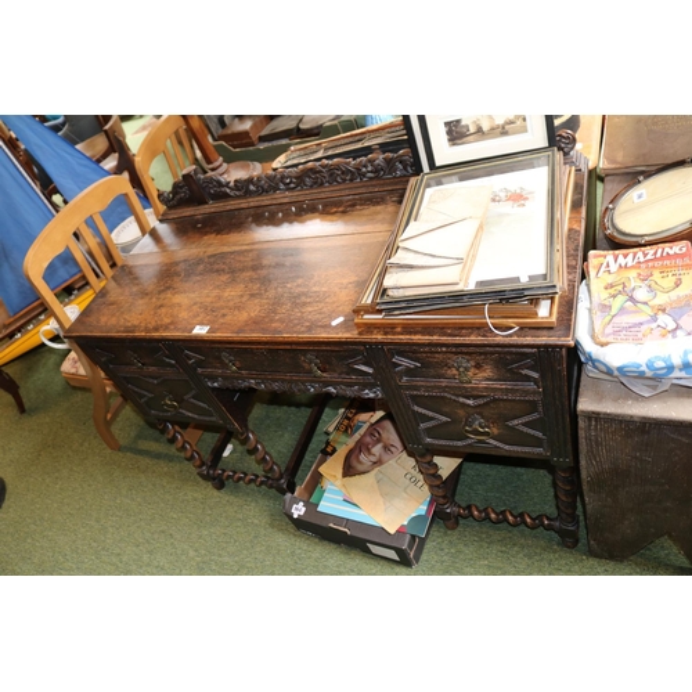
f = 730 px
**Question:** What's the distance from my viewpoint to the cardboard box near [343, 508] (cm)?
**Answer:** 214.7

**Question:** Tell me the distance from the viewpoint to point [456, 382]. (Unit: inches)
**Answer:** 64.7

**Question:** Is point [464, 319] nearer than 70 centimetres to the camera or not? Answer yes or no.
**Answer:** No

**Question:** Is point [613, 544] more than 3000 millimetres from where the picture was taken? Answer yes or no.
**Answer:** No

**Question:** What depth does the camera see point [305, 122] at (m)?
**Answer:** 3.016

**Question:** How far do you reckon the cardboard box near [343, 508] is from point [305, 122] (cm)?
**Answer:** 164.9

